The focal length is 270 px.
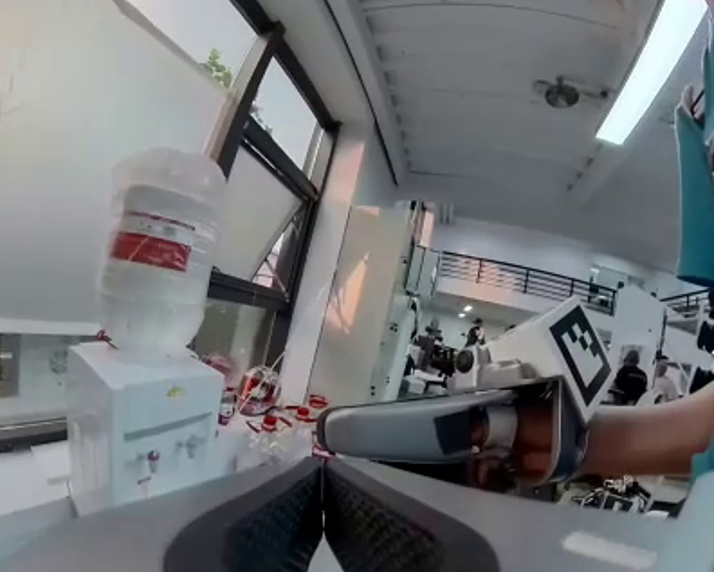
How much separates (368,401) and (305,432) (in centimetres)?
57.2

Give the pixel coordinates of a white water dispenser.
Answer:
(145, 415)

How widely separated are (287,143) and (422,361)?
417.8 centimetres

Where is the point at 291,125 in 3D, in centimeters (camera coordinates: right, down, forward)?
(-43.0, -113.6, 178.3)

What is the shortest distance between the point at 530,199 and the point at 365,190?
212.6cm

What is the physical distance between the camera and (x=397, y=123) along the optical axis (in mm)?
2370

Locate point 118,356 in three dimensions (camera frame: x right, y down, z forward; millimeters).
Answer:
(-504, 133, 436)

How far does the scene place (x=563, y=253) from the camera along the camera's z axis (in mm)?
5419

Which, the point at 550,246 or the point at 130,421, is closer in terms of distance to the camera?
the point at 130,421

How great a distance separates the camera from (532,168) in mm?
2472

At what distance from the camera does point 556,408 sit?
12.0 centimetres

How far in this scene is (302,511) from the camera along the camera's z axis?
2.98 inches

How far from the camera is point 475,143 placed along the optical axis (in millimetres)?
2390

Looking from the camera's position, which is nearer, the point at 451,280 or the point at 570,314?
the point at 570,314

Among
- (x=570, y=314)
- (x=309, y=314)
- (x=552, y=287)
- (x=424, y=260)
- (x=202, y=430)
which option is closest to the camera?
(x=570, y=314)

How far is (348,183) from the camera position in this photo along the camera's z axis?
199.7 cm

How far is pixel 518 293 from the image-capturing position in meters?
5.715

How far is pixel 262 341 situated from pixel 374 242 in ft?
3.491
